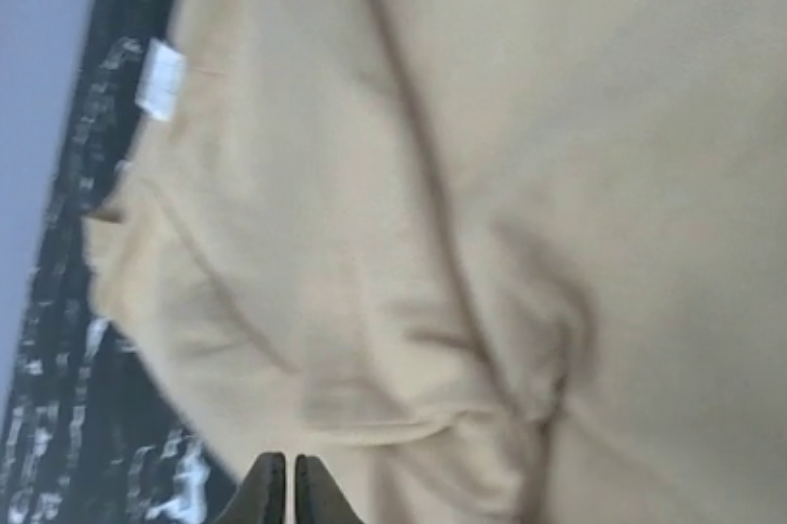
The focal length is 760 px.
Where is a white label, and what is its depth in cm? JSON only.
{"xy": [162, 64], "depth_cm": 34.9}
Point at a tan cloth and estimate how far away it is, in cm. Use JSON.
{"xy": [510, 218], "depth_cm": 19.9}
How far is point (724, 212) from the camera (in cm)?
15.6
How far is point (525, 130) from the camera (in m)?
0.20
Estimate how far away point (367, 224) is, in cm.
23.8
